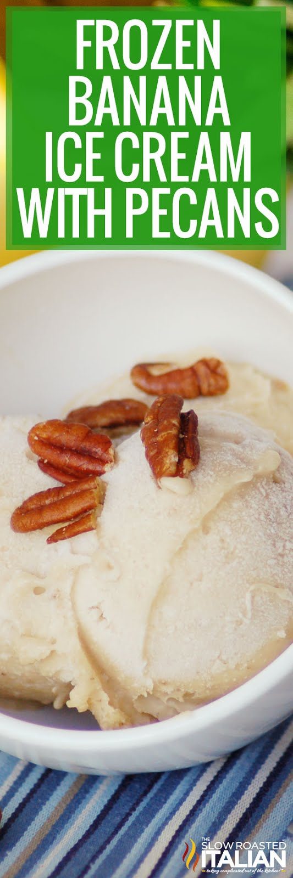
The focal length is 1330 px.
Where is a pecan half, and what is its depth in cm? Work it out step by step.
Position in the image: (182, 378)
Edges: (131, 377), (228, 378)
Size in pixels = √((228 − 131)² + (378 − 377)²) = 97 px
True size ≈ 2.9 cm
Distance from the camera = focal length × true size ÷ size in pixels = 1330 × 2.9 ÷ 97 = 39.8 cm
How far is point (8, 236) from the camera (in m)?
0.435
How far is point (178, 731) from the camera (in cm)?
30.6
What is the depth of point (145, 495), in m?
0.331
